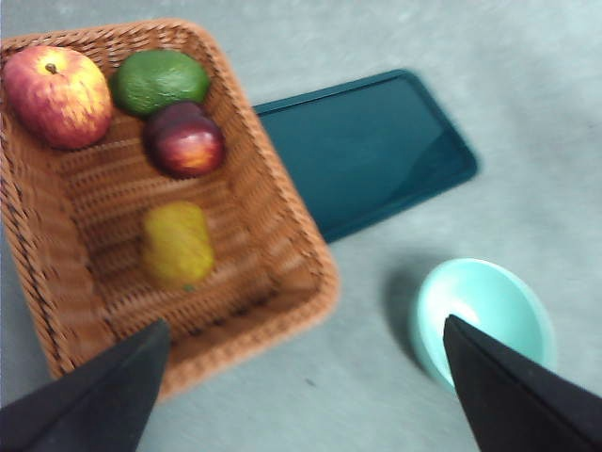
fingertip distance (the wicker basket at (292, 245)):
8.8 inches
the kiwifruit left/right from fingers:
3.8 inches to the left
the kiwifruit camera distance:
12.1 inches
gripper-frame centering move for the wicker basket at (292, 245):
0.6 inches to the left and 2.5 inches down
